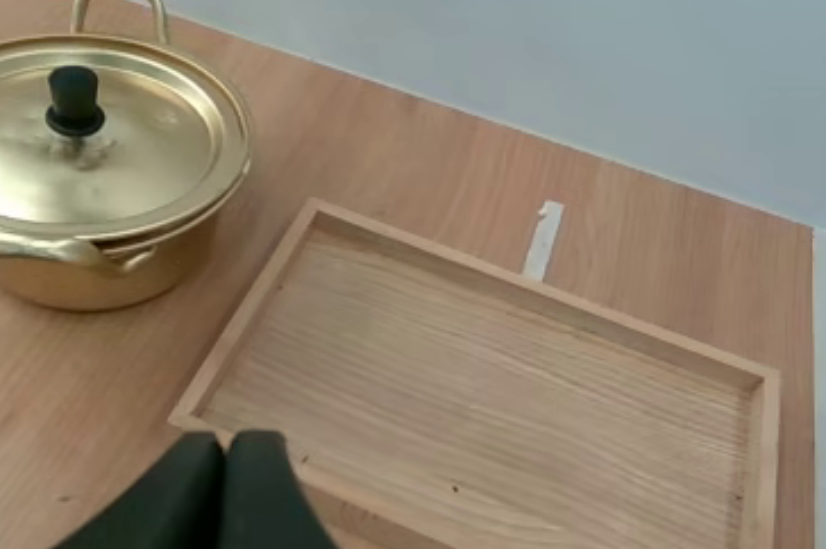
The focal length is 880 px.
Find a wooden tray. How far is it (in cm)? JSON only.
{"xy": [507, 407], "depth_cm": 42.5}
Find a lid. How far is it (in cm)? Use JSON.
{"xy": [69, 141], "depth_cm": 41.9}
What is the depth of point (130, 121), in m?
0.439
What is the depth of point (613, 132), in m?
0.561
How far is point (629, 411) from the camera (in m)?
0.430
